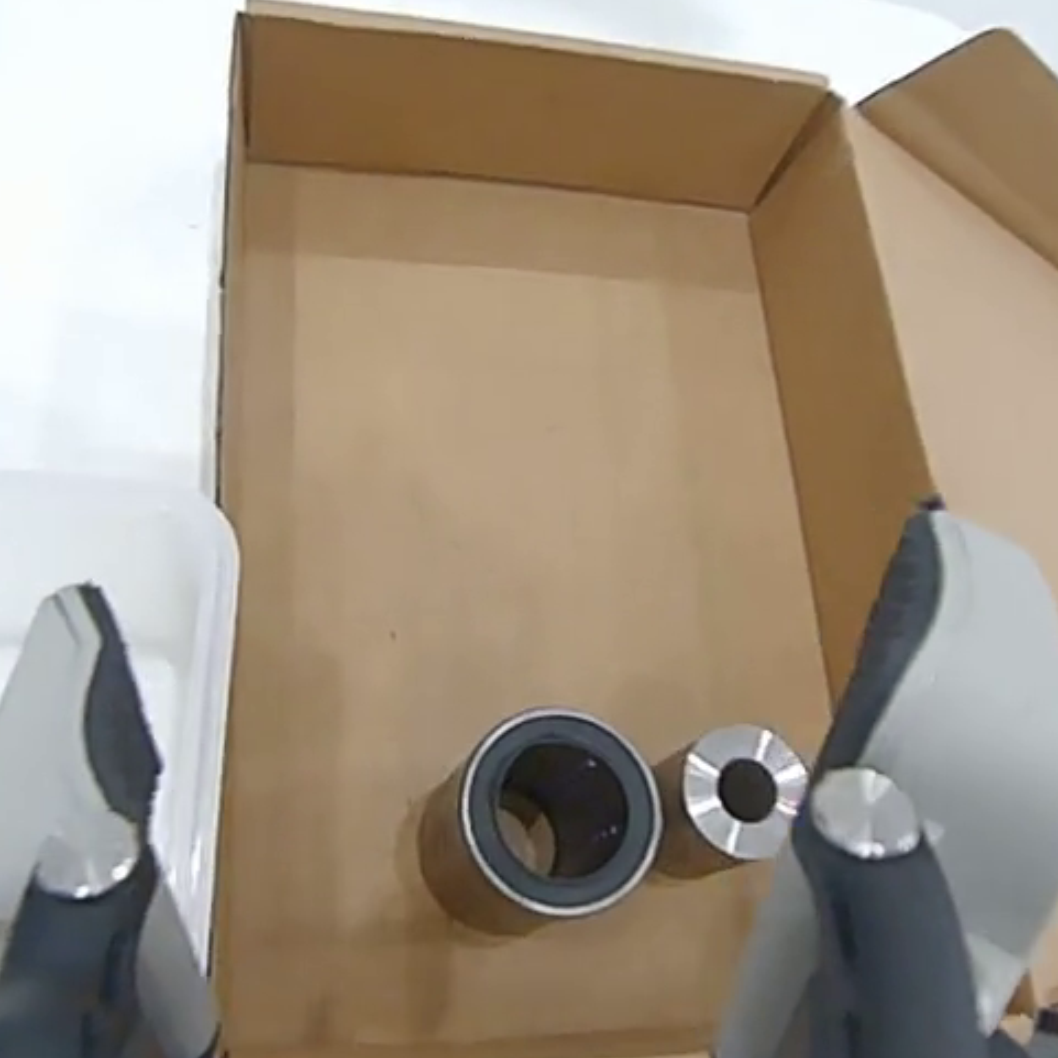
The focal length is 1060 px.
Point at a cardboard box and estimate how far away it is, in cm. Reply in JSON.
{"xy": [603, 361], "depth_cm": 39.0}
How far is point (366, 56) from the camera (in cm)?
34.6
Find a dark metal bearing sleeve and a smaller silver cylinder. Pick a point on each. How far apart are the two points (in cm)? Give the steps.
Dark metal bearing sleeve: pixel (553, 773), depth ≈ 28.3 cm
Smaller silver cylinder: pixel (729, 797), depth ≈ 30.2 cm
Offset in the image plane ≈ 5.2 cm
Depth offset = 30.2 - 28.3 = 1.9 cm
Straight-line distance = √(offset in the image plane² + depth offset²) = √(5.2² + 1.9²) = 5.5 cm
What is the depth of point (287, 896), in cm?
30.4
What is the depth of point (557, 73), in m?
0.36
